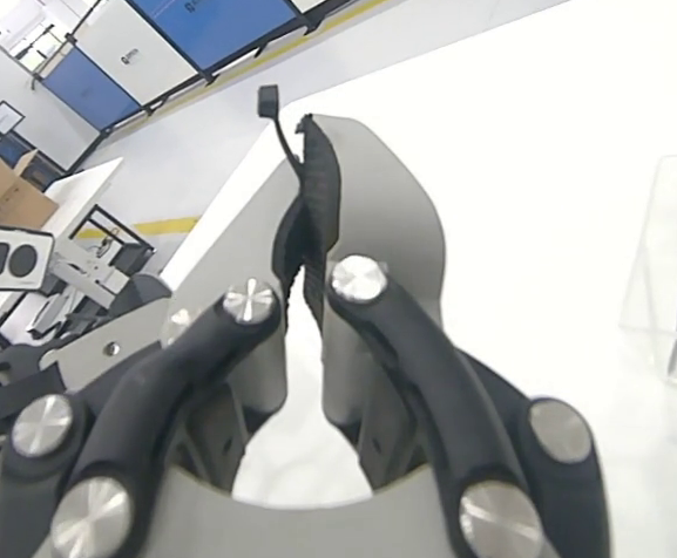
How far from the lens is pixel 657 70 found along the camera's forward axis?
0.317 metres

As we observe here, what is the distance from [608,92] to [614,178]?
0.263 feet

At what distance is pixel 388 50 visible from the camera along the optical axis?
6.879 ft

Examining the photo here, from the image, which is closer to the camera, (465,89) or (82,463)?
(82,463)

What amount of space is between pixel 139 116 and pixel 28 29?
4.794ft

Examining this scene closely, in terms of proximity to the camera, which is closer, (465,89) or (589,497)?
(589,497)

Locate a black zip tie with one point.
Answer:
(269,104)

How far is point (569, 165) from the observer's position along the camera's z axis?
0.330 metres

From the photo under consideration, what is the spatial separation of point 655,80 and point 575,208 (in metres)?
0.107

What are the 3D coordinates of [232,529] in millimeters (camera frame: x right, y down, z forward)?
(-12, 26, 67)

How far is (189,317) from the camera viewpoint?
0.091 m

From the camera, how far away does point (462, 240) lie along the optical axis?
1.188 ft

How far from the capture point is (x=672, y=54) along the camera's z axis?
0.316 metres

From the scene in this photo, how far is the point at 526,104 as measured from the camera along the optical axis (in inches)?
15.23

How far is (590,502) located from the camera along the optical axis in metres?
0.071

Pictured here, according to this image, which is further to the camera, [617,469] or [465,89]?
[465,89]

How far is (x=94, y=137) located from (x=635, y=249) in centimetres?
508.9

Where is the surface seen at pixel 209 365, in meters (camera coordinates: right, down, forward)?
(-0.019, 0.011, 0.083)
